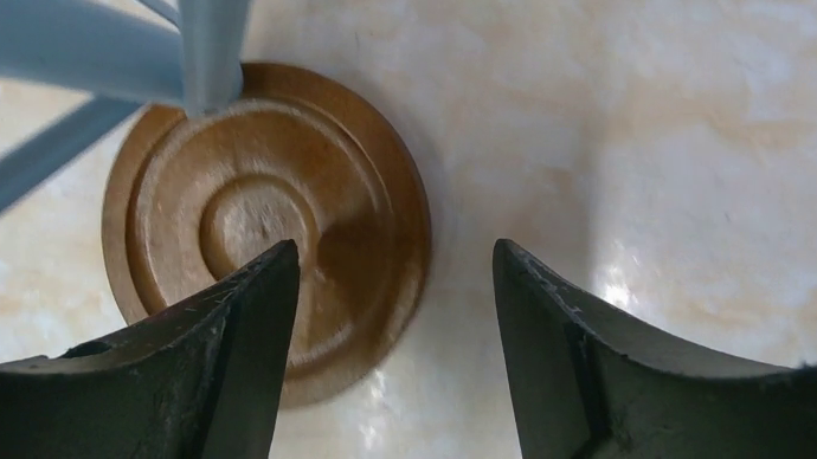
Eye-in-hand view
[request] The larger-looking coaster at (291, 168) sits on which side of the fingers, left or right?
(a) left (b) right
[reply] (a) left
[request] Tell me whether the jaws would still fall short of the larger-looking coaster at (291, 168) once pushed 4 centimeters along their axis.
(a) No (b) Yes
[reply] (a) No
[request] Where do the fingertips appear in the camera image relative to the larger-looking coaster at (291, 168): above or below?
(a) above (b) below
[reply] (b) below
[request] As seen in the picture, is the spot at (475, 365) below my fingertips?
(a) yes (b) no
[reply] (a) yes
